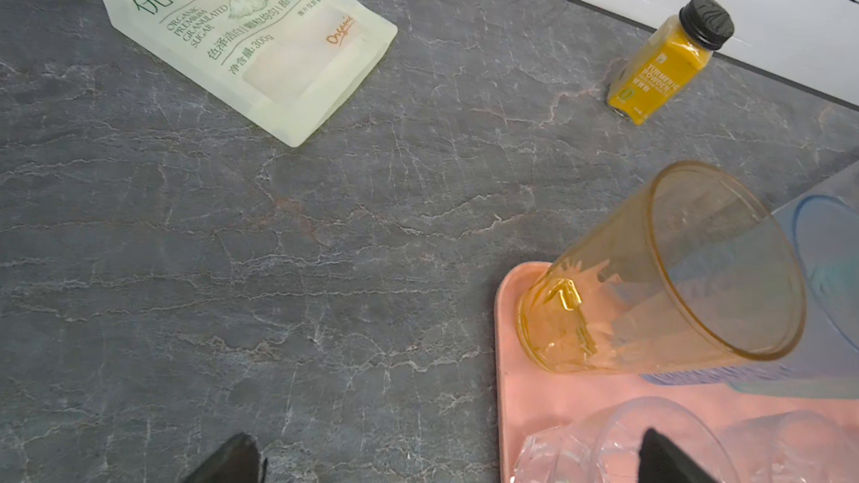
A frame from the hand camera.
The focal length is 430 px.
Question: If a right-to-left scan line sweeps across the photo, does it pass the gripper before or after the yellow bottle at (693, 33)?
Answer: After.

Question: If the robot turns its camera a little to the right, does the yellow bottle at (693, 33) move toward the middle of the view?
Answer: Yes.

